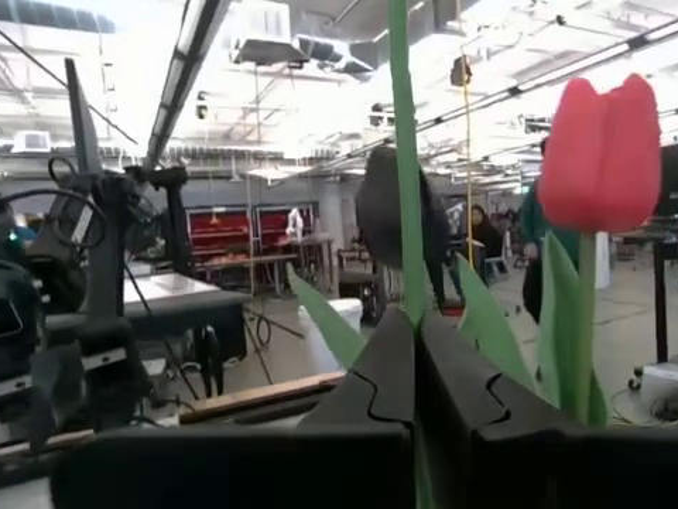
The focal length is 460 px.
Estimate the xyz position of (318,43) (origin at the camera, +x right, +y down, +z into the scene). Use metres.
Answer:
(-0.176, -1.867, 4.062)

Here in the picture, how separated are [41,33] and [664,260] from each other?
15.534ft

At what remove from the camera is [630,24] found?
13.277 feet

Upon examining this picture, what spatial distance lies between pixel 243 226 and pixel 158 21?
91.49 inches

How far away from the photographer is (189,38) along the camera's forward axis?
2.859 m

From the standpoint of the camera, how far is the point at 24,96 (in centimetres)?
473.0

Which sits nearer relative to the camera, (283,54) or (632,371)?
(632,371)

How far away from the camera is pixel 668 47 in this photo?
4.099 metres

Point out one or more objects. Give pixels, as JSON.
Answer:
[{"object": "red tulip", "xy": [602, 135]}]

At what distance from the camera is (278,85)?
5.094 m

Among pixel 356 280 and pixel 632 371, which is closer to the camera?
pixel 632 371

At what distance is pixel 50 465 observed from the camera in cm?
63.3

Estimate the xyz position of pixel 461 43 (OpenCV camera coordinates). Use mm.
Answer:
(1091, -1882, 4004)

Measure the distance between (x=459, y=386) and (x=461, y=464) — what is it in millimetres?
11

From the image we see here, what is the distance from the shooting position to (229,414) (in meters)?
0.766

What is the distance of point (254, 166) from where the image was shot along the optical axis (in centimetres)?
531.8

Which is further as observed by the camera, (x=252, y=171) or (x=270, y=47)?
(x=252, y=171)

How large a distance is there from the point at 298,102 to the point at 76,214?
4.874 metres
